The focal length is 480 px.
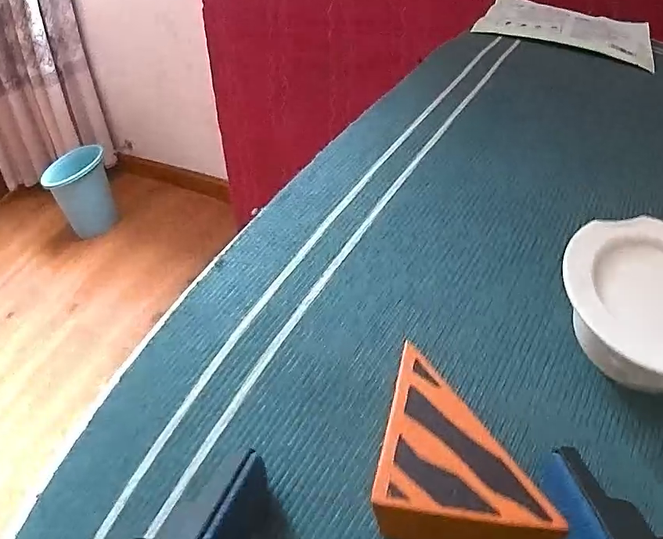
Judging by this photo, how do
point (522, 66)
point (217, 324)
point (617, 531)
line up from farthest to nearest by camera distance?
point (522, 66), point (217, 324), point (617, 531)

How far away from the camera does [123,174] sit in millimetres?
1753

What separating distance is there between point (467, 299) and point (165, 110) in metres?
1.47

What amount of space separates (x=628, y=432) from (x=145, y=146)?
1.72 meters

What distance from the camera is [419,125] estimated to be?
0.24 metres

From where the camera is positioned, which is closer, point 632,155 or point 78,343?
point 632,155

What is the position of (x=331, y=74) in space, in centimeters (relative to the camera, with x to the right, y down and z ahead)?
(-0.7, -25.5, 59.8)

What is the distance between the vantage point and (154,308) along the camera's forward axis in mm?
1216

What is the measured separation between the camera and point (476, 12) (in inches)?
17.45

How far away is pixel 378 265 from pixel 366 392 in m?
0.05

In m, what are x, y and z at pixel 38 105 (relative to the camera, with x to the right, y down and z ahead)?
(-1.088, -0.620, 1.472)

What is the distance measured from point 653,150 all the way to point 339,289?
0.609 ft

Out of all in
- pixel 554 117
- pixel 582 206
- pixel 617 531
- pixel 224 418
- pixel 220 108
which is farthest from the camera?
pixel 220 108

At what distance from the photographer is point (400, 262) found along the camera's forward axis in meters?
0.17

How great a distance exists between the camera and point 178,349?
0.513 feet

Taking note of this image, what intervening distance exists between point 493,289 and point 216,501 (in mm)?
112

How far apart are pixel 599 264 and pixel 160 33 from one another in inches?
55.39

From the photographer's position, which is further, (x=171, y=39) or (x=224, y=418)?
(x=171, y=39)

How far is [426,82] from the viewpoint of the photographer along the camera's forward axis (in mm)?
274

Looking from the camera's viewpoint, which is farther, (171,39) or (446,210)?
(171,39)

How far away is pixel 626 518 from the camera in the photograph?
7.1cm

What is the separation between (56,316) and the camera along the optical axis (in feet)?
4.14

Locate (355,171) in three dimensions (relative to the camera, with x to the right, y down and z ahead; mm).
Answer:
(10, -44, 214)
